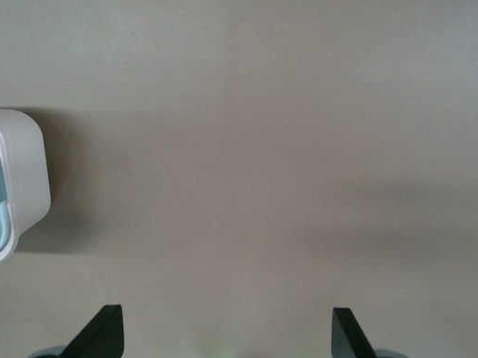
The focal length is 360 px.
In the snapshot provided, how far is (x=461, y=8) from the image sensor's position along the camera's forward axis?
0.532 metres

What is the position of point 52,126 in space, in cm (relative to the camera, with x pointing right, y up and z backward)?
(-31.9, 9.1, -62.4)

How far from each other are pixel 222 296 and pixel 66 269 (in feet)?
0.993

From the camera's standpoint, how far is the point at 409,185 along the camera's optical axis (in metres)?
0.602

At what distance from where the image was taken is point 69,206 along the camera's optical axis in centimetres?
65.8

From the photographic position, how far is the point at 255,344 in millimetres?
702

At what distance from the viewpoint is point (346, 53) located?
0.560m

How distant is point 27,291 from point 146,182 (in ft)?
1.119

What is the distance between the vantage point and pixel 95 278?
0.691 meters

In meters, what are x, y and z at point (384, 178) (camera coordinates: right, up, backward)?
(0.252, 0.001, -0.603)

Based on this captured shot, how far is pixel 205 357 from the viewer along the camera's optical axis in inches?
28.23

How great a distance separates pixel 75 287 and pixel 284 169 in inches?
18.34

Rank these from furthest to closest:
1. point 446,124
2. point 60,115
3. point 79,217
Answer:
point 79,217 > point 60,115 > point 446,124

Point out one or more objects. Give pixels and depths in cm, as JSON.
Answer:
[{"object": "box", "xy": [13, 167], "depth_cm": 52.3}]

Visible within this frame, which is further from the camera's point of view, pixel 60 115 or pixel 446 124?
pixel 60 115

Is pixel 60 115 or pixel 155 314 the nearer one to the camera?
pixel 60 115

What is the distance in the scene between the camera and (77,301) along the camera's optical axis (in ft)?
2.318

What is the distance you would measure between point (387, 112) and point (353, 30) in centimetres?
14.1
